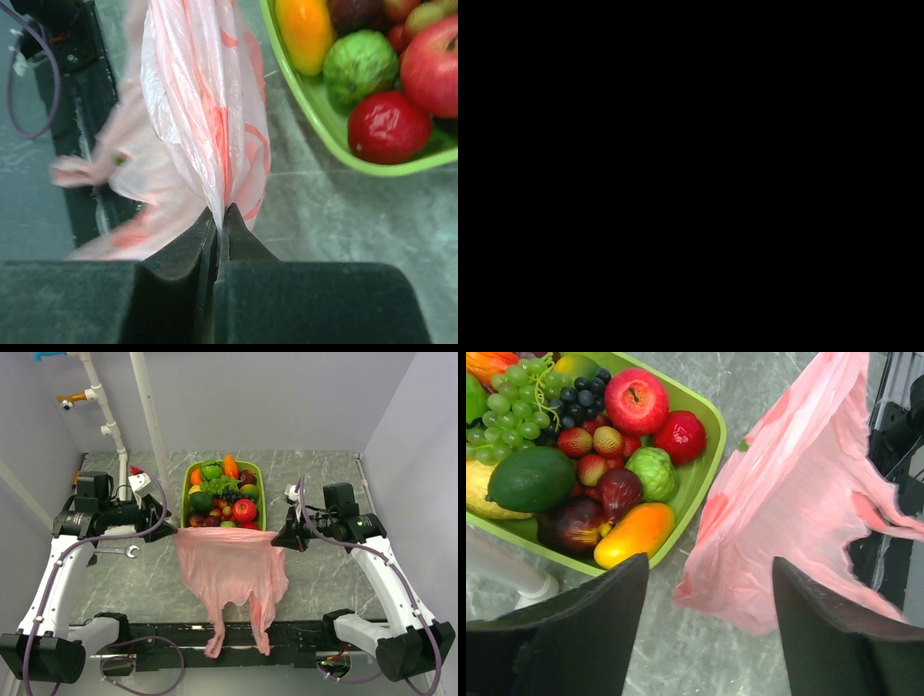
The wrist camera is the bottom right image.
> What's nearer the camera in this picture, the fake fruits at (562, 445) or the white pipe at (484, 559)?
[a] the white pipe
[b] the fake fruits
[a] the white pipe
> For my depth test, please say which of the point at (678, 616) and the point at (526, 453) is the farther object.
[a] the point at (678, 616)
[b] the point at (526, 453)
[a] the point at (678, 616)
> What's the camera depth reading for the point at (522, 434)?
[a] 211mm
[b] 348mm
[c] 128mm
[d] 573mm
[b] 348mm
